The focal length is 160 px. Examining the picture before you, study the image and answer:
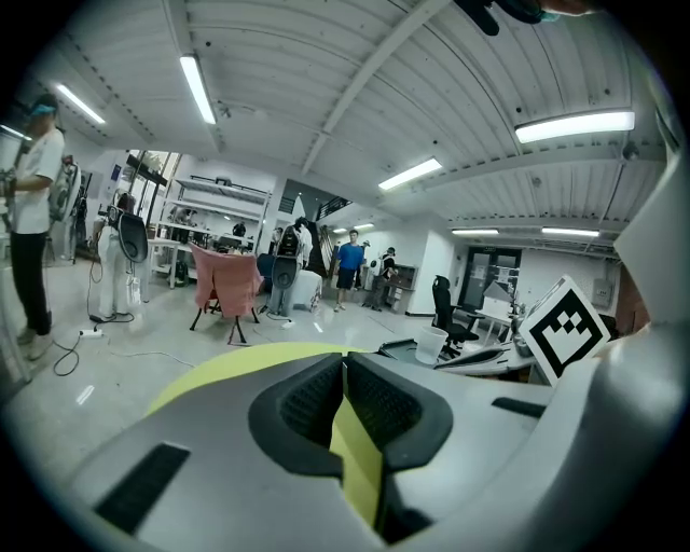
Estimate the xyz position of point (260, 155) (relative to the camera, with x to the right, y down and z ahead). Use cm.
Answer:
(-193.9, -276.0, 301.8)

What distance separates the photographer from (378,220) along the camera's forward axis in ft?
17.92

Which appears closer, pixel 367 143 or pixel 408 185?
pixel 367 143

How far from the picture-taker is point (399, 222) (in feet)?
16.08

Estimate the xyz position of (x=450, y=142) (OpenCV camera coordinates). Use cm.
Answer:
(151.4, -191.1, 171.9)

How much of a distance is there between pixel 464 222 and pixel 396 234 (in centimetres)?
206.0

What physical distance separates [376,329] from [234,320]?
2.28m

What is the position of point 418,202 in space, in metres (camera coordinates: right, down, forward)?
(1.890, -1.876, 3.760)

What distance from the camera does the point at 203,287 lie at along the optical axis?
4.000ft

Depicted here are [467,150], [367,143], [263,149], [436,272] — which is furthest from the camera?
[436,272]

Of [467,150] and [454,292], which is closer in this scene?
[467,150]

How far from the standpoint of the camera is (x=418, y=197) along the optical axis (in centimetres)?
357.3

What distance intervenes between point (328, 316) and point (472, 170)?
11.658 ft

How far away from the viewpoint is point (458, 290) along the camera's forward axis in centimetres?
488.9

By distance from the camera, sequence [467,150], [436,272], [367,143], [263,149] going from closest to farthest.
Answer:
1. [467,150]
2. [367,143]
3. [263,149]
4. [436,272]

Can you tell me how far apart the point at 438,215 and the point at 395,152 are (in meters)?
2.62

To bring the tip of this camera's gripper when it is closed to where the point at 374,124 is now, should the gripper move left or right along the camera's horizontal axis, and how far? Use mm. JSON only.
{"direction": "right", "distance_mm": 417}

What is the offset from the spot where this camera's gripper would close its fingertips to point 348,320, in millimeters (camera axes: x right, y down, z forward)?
(67, 793, 2869)

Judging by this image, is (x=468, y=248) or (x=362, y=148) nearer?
(x=362, y=148)

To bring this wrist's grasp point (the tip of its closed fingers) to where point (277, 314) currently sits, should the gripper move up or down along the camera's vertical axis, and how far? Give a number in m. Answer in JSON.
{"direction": "down", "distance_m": 0.545}

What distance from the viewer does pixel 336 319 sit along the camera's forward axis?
2865 mm

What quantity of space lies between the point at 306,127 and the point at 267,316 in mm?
2857

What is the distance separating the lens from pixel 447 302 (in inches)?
73.29

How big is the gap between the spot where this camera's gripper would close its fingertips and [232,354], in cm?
34.4

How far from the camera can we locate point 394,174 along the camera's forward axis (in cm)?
295.8

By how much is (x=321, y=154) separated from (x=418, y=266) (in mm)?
3565

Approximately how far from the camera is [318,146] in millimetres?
2341
